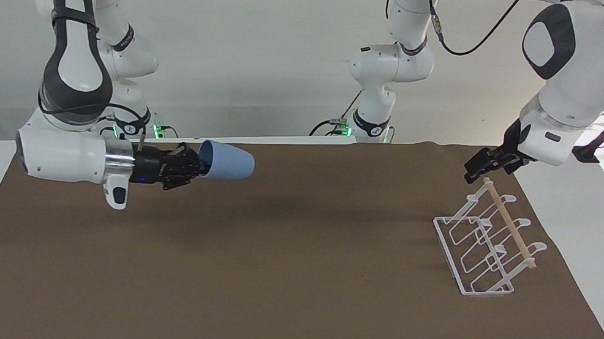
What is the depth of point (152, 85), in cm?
177.6
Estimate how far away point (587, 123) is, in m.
0.557
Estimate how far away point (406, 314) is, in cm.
90.5
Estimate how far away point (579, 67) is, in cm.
51.0
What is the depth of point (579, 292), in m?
0.960
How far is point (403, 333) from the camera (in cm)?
88.1
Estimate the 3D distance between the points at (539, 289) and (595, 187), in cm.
48.9
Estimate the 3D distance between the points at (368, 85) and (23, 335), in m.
1.160
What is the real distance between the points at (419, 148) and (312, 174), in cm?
37.9
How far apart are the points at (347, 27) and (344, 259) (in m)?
1.085
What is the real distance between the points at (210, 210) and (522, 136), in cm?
73.5
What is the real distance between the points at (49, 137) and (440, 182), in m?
1.058
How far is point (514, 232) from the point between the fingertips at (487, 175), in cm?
17.7
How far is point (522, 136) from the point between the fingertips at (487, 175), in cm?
19.3
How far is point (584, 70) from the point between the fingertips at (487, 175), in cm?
29.1
